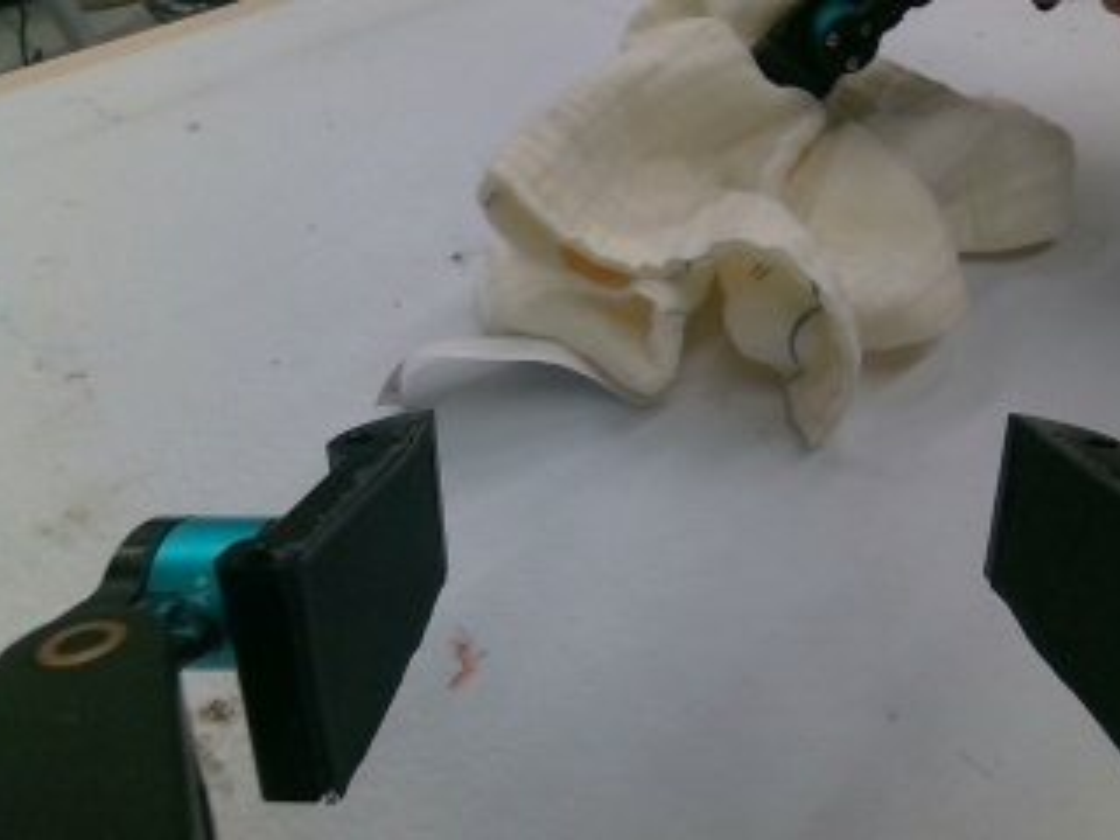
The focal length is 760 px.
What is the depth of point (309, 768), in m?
0.069
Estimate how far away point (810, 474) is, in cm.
18.9
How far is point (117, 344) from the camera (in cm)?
22.5
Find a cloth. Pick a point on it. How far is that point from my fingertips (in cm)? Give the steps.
Where the fingertips would meet: pixel (709, 470), depth ≈ 11.4 cm
Cloth: pixel (691, 183), depth ≈ 21.4 cm
Ahead = object depth − fingertip depth = 21.4 − 11.4 = 10.0 cm
Right of the fingertips ≈ 0.4 cm
Down from the fingertips ≈ -7.4 cm
Total distance = √(ahead² + right² + down²) = √(10.0² + 0.4² + (-7.4)²) = 12.4 cm
